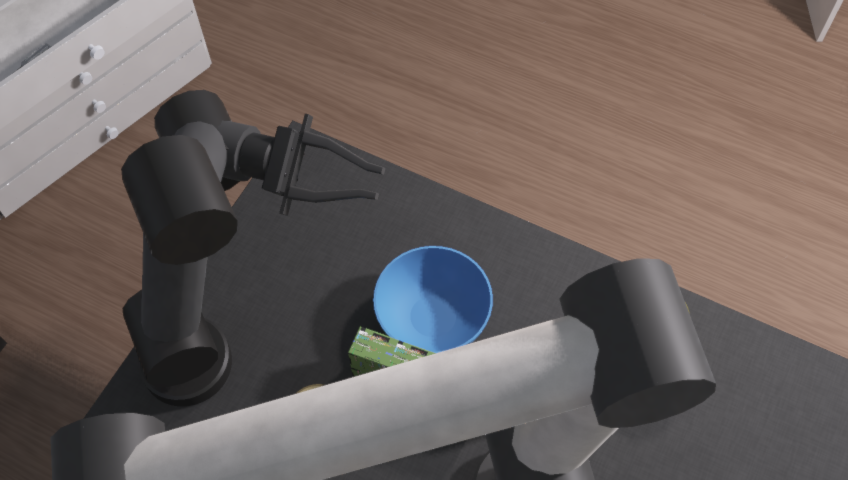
Operator: What is the distance between the camera and the bowl at (433,298)? Measure in feet. Roughly is fine. Answer in JSON.
Robot: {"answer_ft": 5}
Operator: Of the point at (322,425) and the point at (756,241), which has the smaller depth? Answer in JSON.
Robot: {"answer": "point at (322,425)"}
Operator: Of the point at (338,69) and the point at (124,347), which one is farther from the camera? Answer in JSON.
Robot: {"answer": "point at (338,69)"}
Operator: Estimate depth: the point at (650,301). Measure in feet. Roughly is fine. Answer in JSON.
Robot: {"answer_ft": 3}
Operator: What depth would a depth sensor at the camera report for the point at (485,290)? Measure in feet. Roughly is fine. Answer in JSON.
Robot: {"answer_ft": 5}
